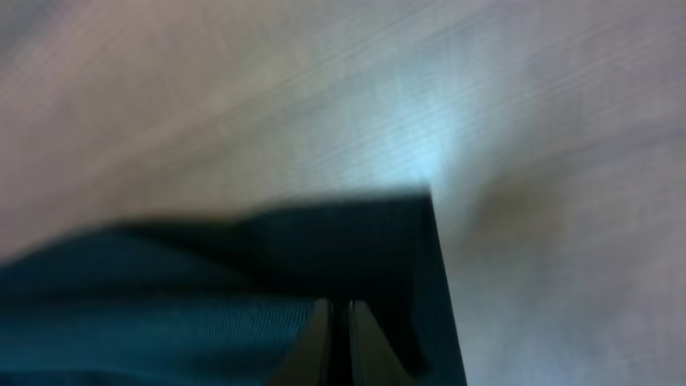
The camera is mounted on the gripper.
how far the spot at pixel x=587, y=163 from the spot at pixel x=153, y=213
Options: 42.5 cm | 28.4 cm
28.4 cm
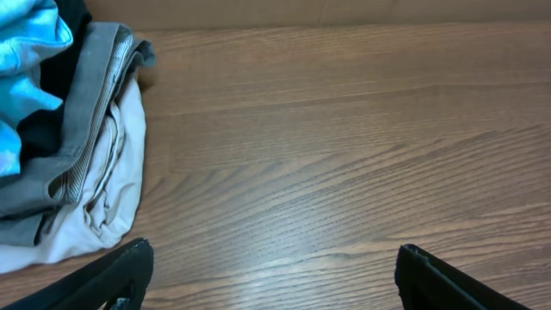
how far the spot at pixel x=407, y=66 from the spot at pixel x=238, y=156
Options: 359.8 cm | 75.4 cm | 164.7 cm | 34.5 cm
34.5 cm
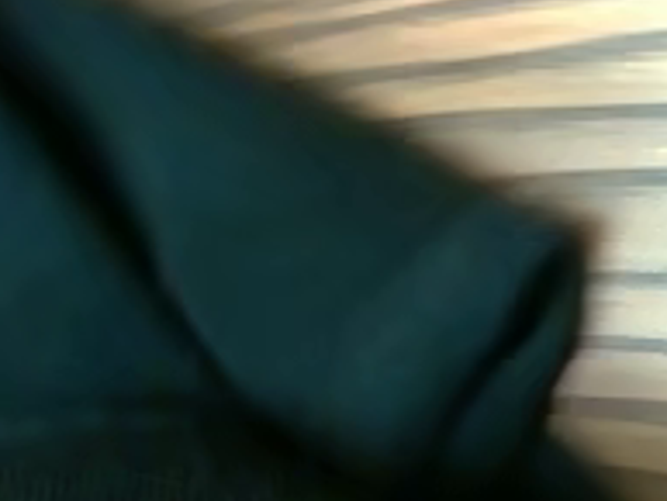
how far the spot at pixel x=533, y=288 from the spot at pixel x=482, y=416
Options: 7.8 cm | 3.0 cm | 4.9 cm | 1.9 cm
1.9 cm
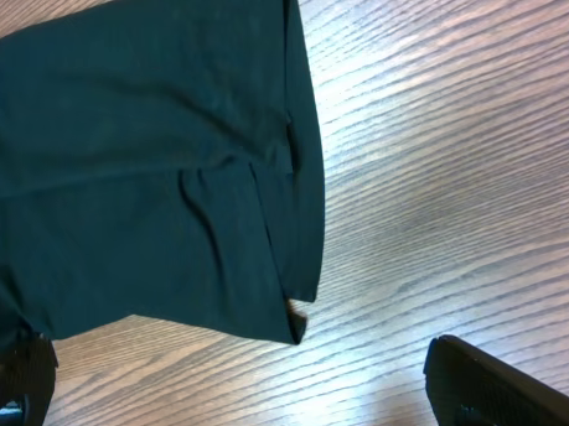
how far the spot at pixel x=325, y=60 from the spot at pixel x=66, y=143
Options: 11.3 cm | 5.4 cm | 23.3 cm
23.3 cm
